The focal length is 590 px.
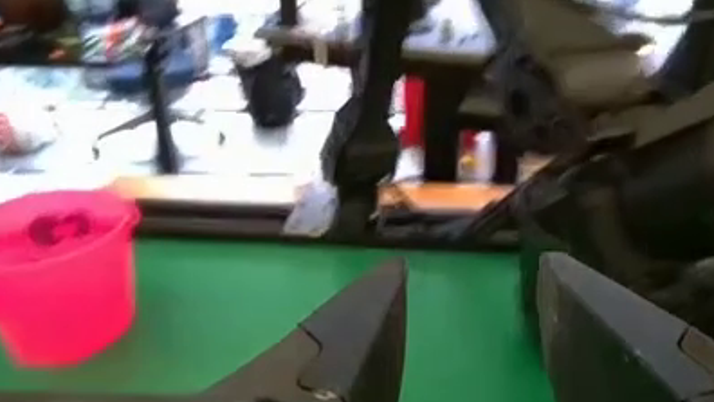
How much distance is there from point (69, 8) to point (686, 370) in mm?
2286

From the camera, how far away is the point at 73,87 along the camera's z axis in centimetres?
340.0

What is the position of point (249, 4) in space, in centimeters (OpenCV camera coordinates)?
(-60.1, -111.3, 331.1)

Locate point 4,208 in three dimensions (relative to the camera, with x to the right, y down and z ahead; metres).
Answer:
(-0.334, 0.006, 0.578)

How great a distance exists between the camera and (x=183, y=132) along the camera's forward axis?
3210 mm

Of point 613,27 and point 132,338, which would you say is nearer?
point 613,27

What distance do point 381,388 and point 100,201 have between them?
583mm

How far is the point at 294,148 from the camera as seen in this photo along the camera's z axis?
304.2 cm

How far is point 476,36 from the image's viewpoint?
1.032 metres

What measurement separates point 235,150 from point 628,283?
287.8 centimetres

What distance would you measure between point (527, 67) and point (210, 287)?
45.0 cm

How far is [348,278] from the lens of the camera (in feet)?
2.123

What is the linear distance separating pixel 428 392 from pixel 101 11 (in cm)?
207.8

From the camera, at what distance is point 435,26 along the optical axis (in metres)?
1.096

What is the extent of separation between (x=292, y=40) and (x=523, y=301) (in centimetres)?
74.5

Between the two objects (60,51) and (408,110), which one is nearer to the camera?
(408,110)

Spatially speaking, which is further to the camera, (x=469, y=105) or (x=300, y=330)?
(x=469, y=105)

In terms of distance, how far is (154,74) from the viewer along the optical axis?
217.8 cm

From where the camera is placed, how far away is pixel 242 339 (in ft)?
1.848

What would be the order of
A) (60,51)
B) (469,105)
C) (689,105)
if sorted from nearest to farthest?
1. (689,105)
2. (469,105)
3. (60,51)

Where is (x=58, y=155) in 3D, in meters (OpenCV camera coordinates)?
(-1.501, -0.231, 3.047)

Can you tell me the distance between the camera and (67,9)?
2.001m

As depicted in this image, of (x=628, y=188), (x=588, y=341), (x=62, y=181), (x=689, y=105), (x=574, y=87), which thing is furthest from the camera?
(x=62, y=181)
